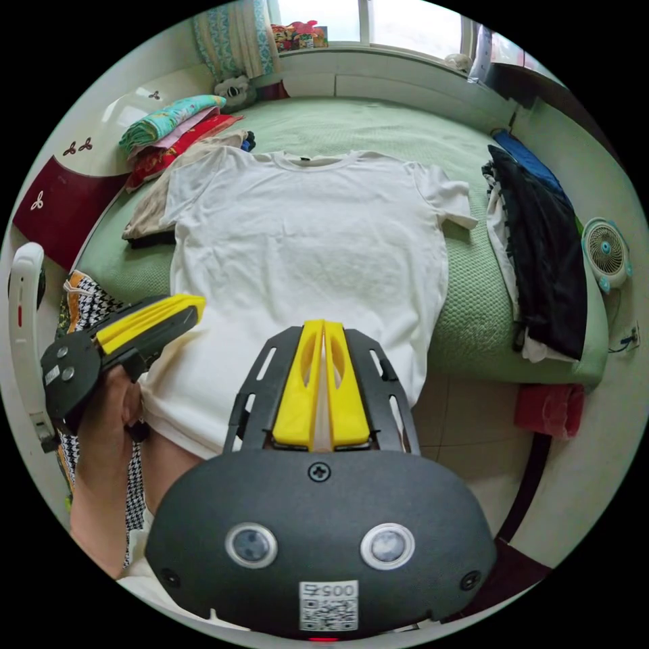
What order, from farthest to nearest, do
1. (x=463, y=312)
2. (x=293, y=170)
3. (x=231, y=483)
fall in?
(x=293, y=170), (x=463, y=312), (x=231, y=483)

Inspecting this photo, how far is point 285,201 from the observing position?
0.950 ft

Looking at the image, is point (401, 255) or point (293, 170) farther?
point (293, 170)

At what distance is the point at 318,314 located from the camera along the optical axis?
0.23m

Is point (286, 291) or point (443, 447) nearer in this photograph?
point (286, 291)

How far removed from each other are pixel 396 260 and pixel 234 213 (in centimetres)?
29.2

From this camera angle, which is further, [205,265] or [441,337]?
[205,265]

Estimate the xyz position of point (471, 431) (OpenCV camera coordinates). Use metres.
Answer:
(0.560, 0.386, 0.511)

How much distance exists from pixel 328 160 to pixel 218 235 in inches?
11.03

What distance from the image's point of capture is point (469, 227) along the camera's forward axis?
0.23 meters

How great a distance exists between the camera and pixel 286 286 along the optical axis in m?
0.25

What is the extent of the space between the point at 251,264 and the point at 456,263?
0.30 metres

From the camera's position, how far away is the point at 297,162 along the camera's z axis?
31.7 cm

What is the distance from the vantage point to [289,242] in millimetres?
260

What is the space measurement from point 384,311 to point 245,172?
0.42m

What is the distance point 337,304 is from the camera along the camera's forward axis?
0.23m

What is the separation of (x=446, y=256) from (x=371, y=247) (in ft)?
0.36

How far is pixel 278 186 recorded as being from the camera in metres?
0.30

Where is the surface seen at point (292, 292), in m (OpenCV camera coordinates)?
(-0.038, -0.047, 0.242)

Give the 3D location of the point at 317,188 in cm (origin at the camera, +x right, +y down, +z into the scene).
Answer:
(-0.8, -25.6, 29.4)

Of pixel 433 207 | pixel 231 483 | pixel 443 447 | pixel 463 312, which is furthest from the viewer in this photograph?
pixel 443 447

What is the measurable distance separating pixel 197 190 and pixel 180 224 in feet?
0.30

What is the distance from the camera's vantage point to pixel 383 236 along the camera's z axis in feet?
0.81
